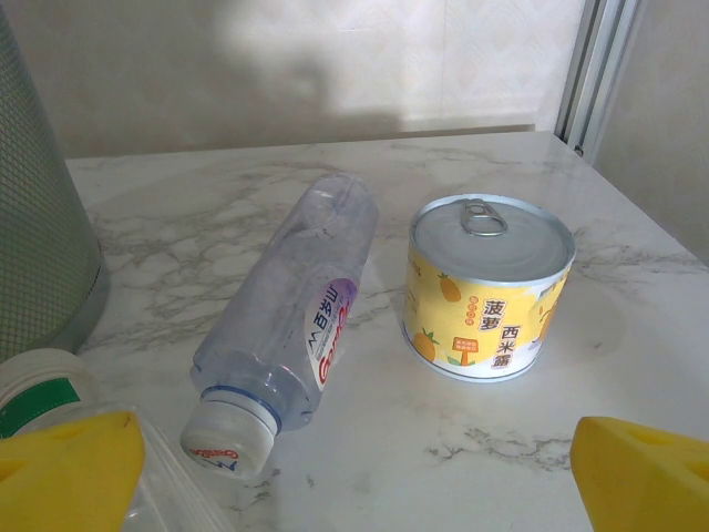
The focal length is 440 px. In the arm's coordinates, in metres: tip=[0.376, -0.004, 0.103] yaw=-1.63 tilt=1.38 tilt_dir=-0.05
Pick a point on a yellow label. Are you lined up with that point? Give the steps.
Yellow label: pixel (491, 289)
Where the gripper would land, going straight down: below the image
Gap right in the image ≈ 0.052 m
Gap up in the image ≈ 0.084 m
Image right, in the arm's axes = (cos(yaw), sin(yaw)) = (cos(-1.63), sin(-1.63)) = (-0.059, -0.998)
Image up, in the arm's axes = (-sin(yaw), cos(yaw)) = (0.998, -0.059)
Move = gap right · image right + gap up · image up = 0.052 · (-0.059, -0.998) + 0.084 · (0.998, -0.059) = (0.081, -0.057) m
Target = tip + move = (0.376, -0.004) + (0.081, -0.057) = (0.457, -0.061) m
Distance to move = √(0.081² + (-0.057)²) = 0.099 m
Lined up (within 0.02 m)? 0.099 ≥ 0.02, so no
